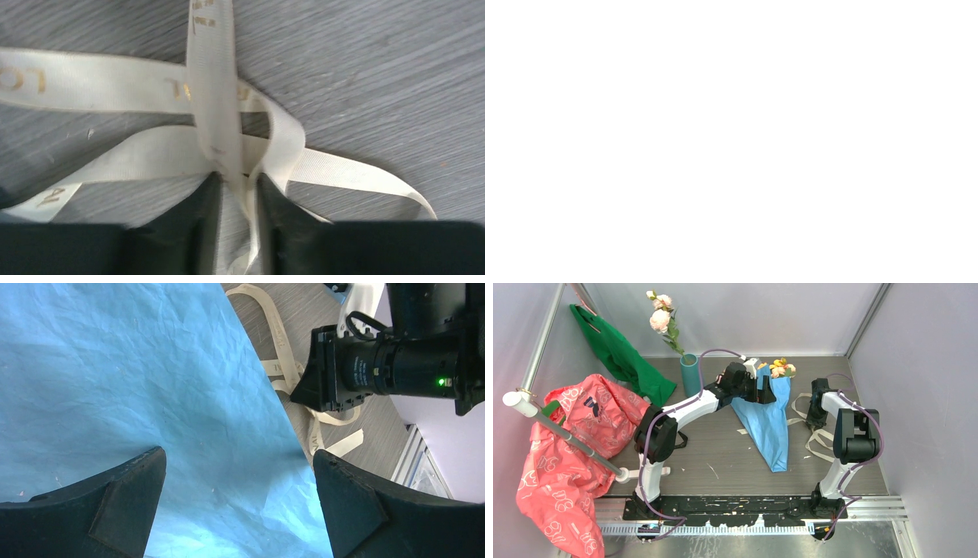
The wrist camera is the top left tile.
Which is farther away in this picture, point x=238, y=210 or the ribbon at x=210, y=61? Answer in JSON.
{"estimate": "point x=238, y=210"}
Relative to the camera, is point x=387, y=259 nearer than point x=394, y=12? Answer in JSON.
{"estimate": true}
Point x=255, y=152 vs point x=217, y=70: is the first one nearer the camera? Answer in JSON.
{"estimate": false}
Is it more than 20 cm from the camera to point x=288, y=80? Answer in JSON.
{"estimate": false}
Please report the distance between the lens and point x=295, y=22. I need it in centimeters. Answer in JSON.
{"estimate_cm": 11.1}
How far would I have to move to get from point x=255, y=152 to the ribbon at x=210, y=61 in a straight line (centimeters)? Answer in JSON.
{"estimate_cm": 5.0}
What's the length of the vector from point x=288, y=80 to point x=387, y=259 (centimeters)? Answer in JSON.
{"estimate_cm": 10.1}
What's the 3D distance point x=295, y=22 to point x=394, y=12 (centimeters)? Answer in JSON.
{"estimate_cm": 4.0}
